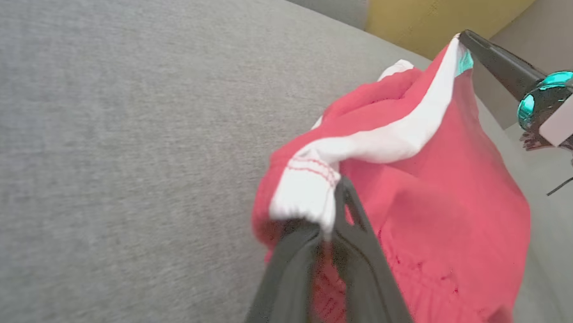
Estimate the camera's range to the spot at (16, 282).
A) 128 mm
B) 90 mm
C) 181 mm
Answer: B) 90 mm
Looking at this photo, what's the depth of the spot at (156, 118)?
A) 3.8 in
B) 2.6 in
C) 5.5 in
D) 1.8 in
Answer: C) 5.5 in
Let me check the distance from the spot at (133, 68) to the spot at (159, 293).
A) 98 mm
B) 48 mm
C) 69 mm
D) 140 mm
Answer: A) 98 mm
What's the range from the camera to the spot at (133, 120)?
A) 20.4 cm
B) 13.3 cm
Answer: B) 13.3 cm
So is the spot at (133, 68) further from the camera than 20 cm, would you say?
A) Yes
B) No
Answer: B) No
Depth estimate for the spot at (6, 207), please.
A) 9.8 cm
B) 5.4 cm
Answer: A) 9.8 cm
